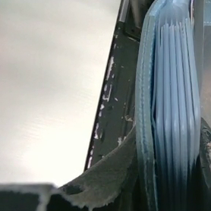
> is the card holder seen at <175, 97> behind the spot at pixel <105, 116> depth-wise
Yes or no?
No.
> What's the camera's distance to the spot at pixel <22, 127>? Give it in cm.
Approx. 48.5cm.
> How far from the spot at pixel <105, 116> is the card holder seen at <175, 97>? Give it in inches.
Approx. 17.2in.
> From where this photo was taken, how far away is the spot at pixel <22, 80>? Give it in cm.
Approx. 50.6cm.
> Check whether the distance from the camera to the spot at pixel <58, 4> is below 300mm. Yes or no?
No.
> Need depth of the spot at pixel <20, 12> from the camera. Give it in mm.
Approx. 540mm.
